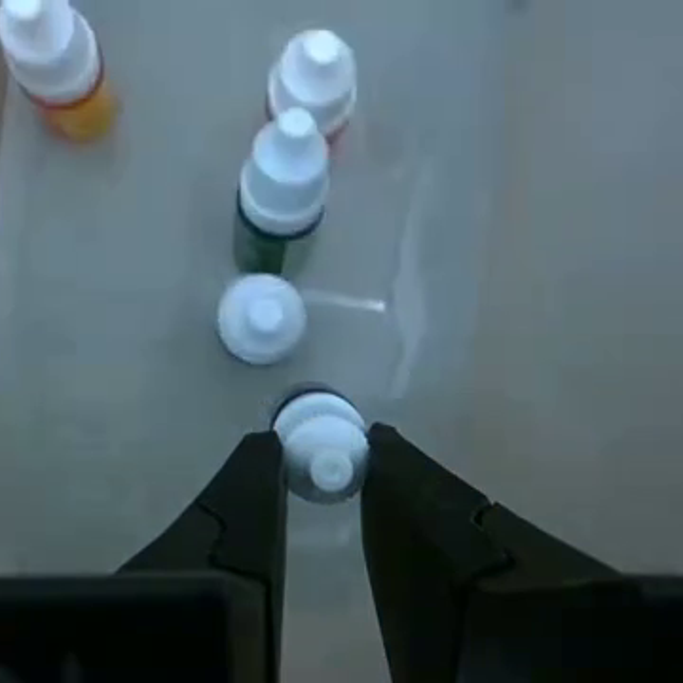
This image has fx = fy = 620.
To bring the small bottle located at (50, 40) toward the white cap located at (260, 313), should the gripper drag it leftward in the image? no
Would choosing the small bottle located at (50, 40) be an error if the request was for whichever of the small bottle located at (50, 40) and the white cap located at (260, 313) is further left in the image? no
